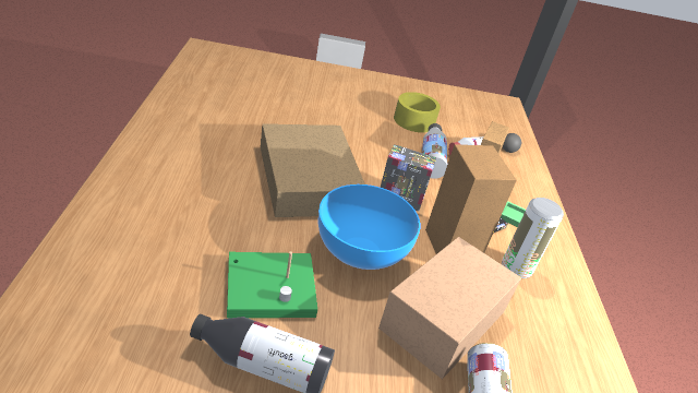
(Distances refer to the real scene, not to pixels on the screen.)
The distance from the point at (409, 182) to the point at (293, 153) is 21.0 centimeters.
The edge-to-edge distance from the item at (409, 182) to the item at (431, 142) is 6.6 centimeters.
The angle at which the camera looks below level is 37°.
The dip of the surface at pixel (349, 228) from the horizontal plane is 35°.
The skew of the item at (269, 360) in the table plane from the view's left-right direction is 17°.
